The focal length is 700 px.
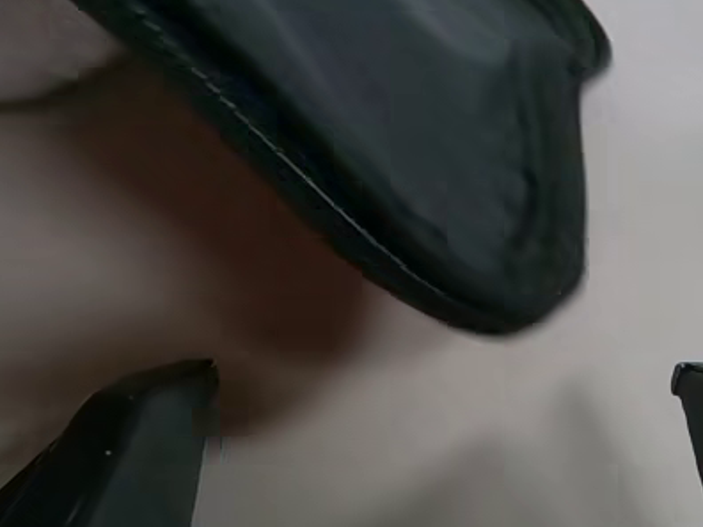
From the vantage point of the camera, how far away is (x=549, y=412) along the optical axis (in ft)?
0.446

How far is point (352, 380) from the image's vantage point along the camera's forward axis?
0.428ft

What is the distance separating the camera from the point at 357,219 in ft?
0.269

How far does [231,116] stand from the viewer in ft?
0.255

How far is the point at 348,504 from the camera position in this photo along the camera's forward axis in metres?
0.115

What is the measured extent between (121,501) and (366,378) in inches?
2.67

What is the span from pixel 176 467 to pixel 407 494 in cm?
4.8

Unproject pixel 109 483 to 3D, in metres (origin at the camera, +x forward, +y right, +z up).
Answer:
(0.067, -0.023, -0.021)

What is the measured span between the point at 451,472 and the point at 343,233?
2.43 inches

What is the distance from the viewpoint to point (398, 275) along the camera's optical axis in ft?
0.279

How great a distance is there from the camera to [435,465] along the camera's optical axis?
0.408ft

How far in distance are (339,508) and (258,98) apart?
70mm

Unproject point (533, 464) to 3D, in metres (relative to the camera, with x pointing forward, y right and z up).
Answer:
(0.129, 0.035, -0.038)

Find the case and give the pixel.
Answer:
[354, 109]

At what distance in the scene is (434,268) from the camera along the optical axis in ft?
0.282
